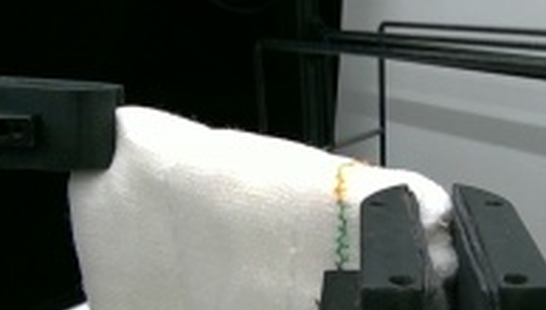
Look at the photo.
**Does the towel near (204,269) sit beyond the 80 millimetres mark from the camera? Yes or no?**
yes

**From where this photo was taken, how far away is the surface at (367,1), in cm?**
The surface at (367,1) sits about 177.1 centimetres away.

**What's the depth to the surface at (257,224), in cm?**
The surface at (257,224) sits about 14.6 centimetres away.

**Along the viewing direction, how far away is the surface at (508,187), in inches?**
I'd say 61.6 inches.

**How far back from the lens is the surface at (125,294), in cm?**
Roughly 18.1 centimetres.

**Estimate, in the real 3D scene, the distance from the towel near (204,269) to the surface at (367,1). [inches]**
66.9 inches or so.

